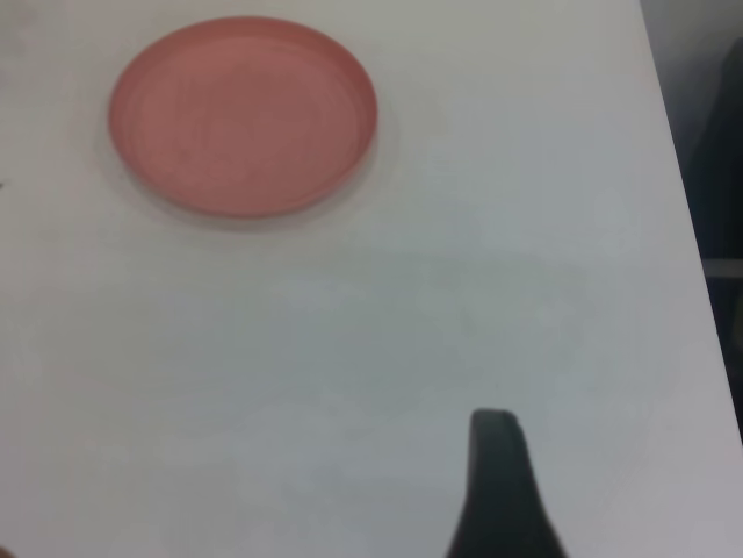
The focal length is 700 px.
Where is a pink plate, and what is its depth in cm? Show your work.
Location: (244, 116)
Endpoints: (109, 116), (376, 116)
Apparent size = 376 - 109 = 267 px
Real size ~ 20.6 cm
Depth = focal length * real size / apparent size = 700 * 20.6 / 267 = 54.0 cm
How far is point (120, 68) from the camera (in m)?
0.59
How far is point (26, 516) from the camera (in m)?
0.40
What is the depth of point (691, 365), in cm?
47.6
